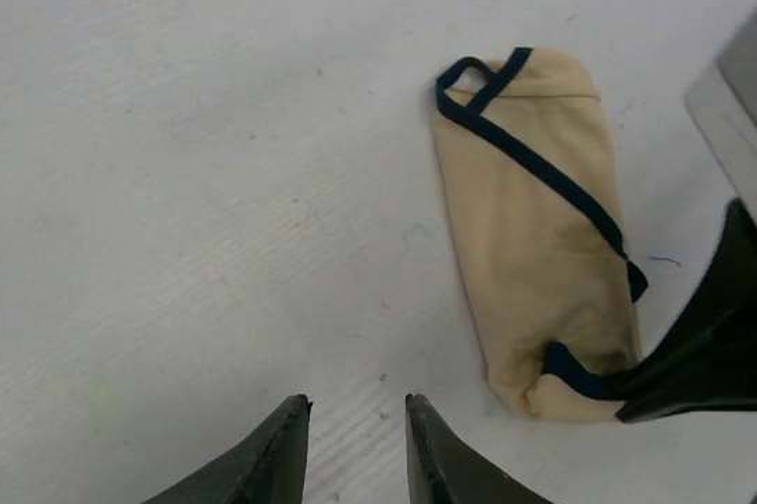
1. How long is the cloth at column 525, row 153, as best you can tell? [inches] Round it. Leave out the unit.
7
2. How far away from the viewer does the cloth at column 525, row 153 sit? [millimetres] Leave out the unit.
252
